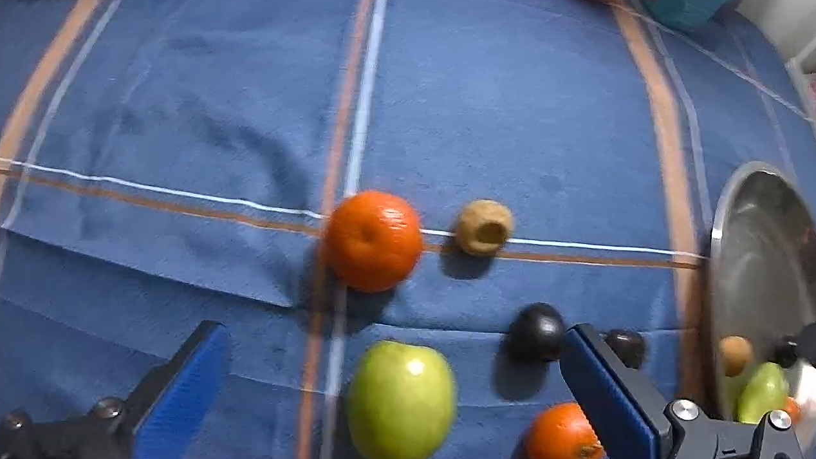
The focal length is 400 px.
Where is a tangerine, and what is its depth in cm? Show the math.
Location: (372, 235)
Opposite edges: (365, 191), (380, 291)
Span in pixels = √((380 − 365)² + (291 − 191)²) = 101 px
Actual span ≈ 3.8 cm
Distance = focal length × actual span ÷ span in pixels = 400 × 3.8 ÷ 101 = 15.0 cm
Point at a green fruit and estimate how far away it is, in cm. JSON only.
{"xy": [401, 398], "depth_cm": 11.9}
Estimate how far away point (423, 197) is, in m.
0.18
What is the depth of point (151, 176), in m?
0.17
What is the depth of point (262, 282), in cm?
15.8
